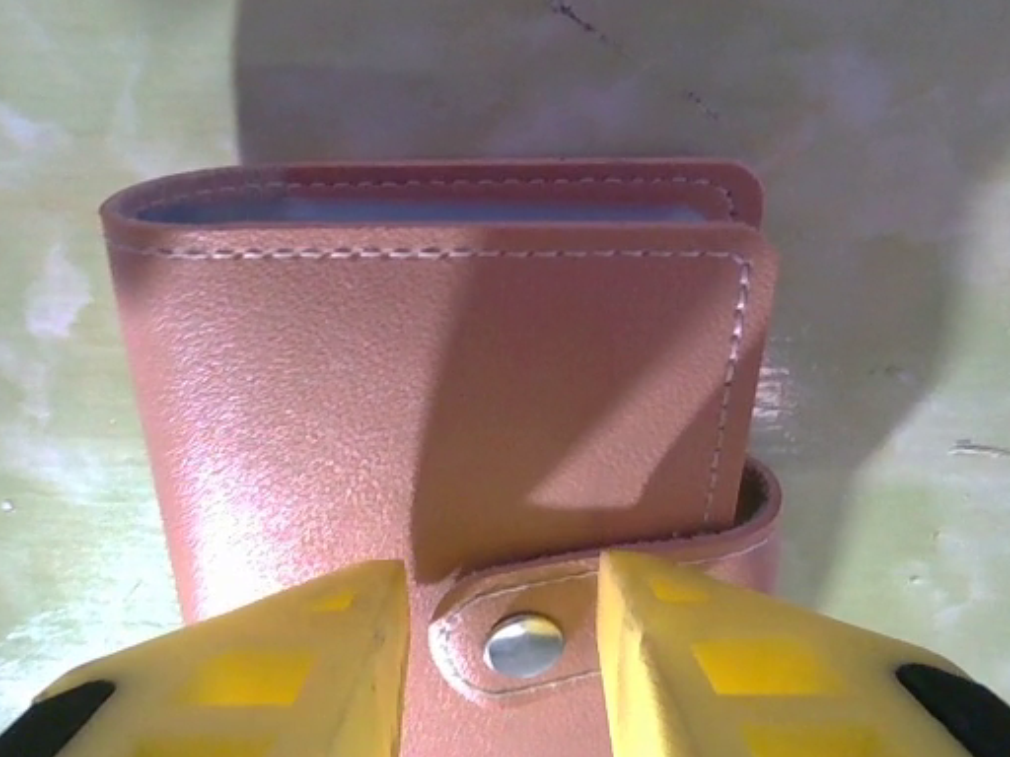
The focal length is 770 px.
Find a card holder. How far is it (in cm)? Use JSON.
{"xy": [476, 371], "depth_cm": 8.4}
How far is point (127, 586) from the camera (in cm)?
12.6
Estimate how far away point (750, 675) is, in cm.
7.0
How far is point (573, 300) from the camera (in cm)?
8.1
